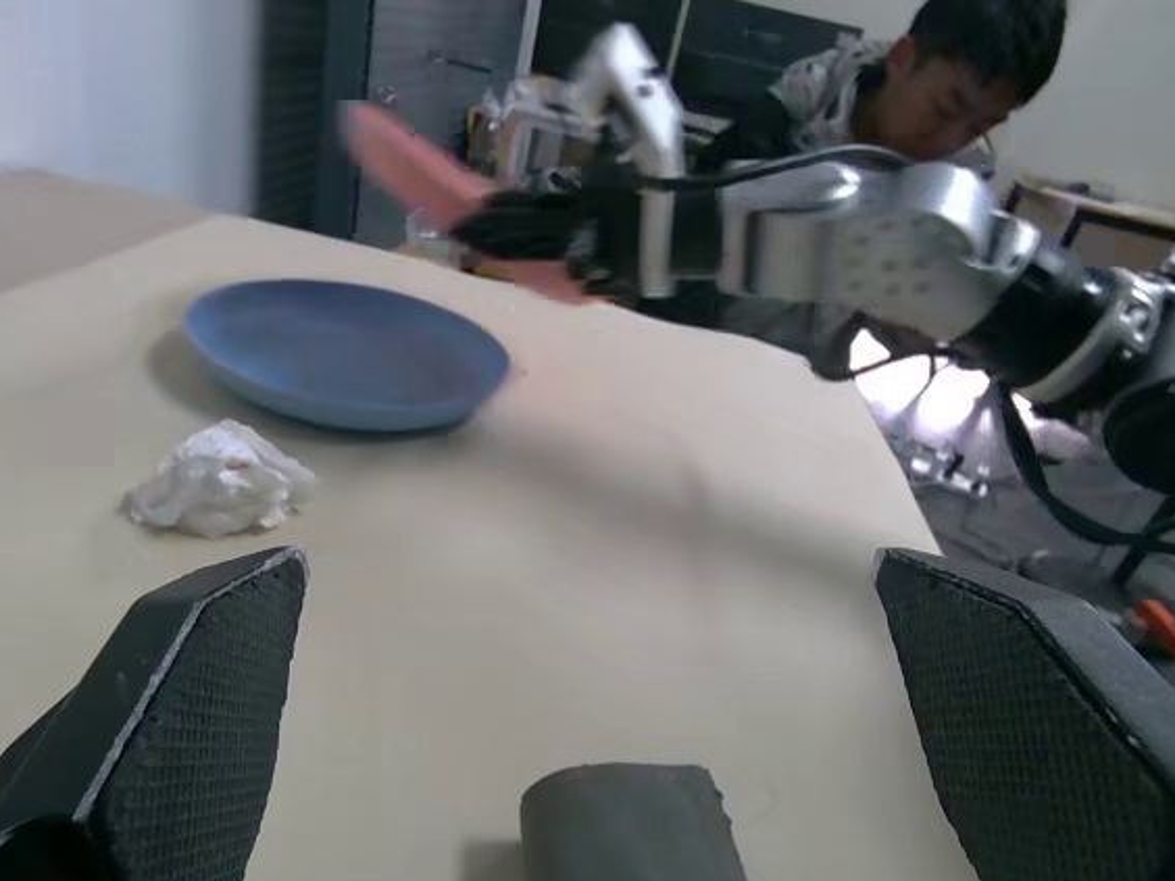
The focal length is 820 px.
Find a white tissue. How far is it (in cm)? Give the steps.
Location: (226, 480)
Edge pixels: (177, 447), (253, 527)
Size in pixels = sqrt((253 - 177)^2 + (527 - 447)^2) = 110 px
Real size: about 4.5 cm
Depth = focal length * real size / size in pixels = 820 * 4.5 / 110 = 33.5 cm
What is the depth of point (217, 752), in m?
0.075
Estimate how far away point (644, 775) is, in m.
0.228
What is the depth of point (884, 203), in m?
0.341
